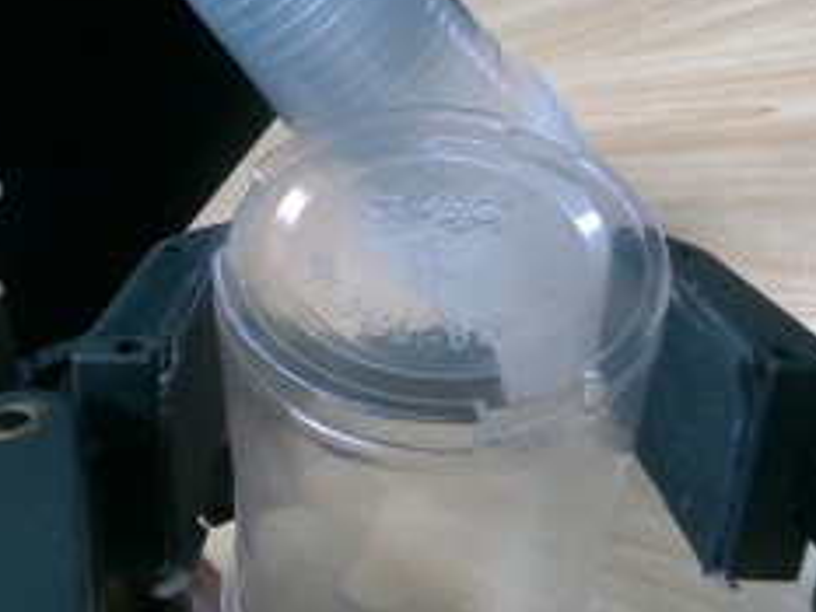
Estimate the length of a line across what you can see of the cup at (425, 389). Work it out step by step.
Actual span ≈ 4.8 cm
Opposite edges: (225, 389), (642, 389)
Span in the image = 642 − 225 = 417 px
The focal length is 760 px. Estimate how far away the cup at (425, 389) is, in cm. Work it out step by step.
Depth = focal length × actual span ÷ span in the image = 760 × 4.8 ÷ 417 = 8.7 cm
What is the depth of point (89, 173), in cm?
125.9
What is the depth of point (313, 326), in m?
0.087
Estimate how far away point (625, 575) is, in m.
0.202
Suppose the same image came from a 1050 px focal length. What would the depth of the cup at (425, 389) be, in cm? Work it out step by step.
Depth = focal length × actual span ÷ span in the image = 1050 × 4.8 ÷ 417 = 12.1 cm
